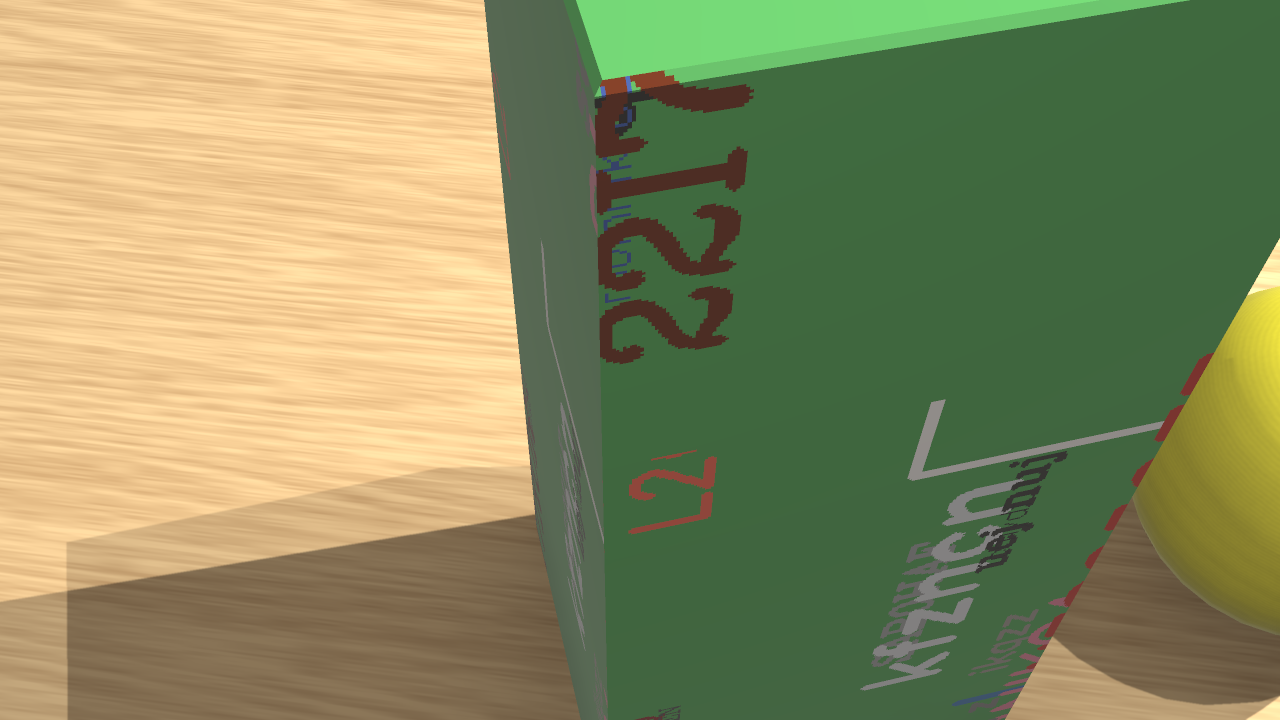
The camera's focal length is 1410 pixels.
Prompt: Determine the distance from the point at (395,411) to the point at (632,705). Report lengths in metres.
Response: 0.126m

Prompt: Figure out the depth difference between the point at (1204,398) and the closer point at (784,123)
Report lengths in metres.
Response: 0.136m

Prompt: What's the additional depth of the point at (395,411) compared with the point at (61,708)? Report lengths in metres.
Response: 0.041m

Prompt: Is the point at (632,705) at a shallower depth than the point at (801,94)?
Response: no

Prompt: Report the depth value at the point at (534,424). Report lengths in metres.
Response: 0.239m

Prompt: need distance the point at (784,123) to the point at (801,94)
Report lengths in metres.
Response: 0.003m

